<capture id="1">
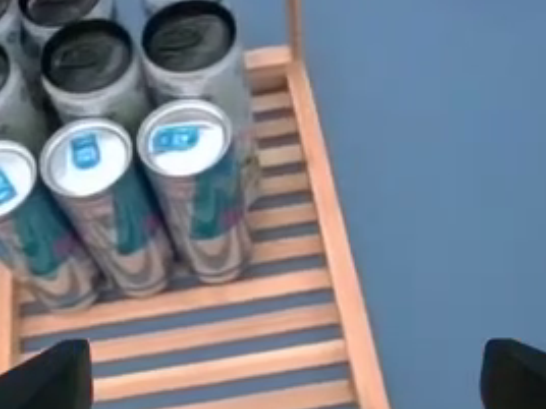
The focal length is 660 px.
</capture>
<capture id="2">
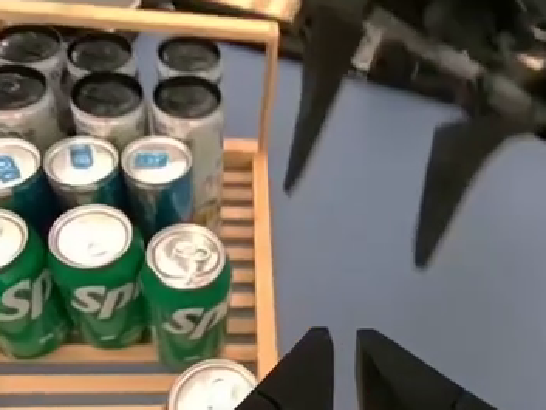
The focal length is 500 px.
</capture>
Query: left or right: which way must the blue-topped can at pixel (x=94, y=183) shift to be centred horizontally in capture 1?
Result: right
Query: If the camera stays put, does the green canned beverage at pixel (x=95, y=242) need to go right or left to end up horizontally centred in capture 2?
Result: right
